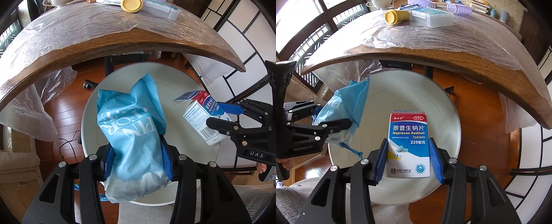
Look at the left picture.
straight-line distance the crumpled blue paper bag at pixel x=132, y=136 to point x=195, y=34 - 18.4 centimeters
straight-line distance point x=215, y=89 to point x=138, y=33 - 129.2 centimeters
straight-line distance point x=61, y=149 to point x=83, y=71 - 84.6 centimeters
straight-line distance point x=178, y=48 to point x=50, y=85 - 61.1 centimeters
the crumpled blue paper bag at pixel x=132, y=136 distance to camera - 8.6 centimeters
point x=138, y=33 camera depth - 8.6 centimeters
